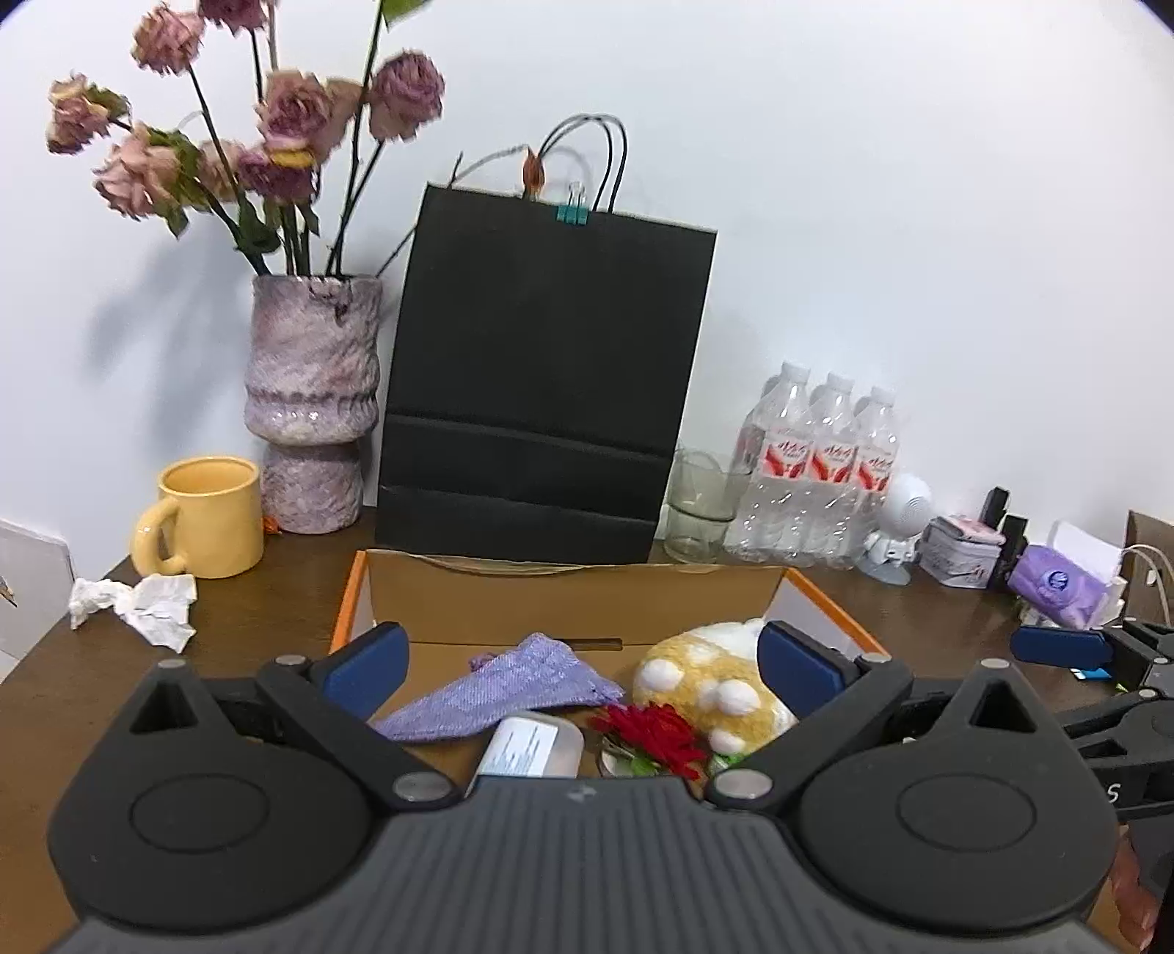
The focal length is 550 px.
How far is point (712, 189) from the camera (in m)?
0.501
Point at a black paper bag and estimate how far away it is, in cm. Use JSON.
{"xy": [543, 382], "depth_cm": 45.1}
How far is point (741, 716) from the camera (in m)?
0.266
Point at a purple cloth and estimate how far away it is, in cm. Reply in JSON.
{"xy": [507, 690], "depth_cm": 31.9}
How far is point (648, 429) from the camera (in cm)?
46.7
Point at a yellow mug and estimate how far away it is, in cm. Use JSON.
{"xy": [205, 517], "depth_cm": 35.2}
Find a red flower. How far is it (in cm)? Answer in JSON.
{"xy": [650, 738], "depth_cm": 25.9}
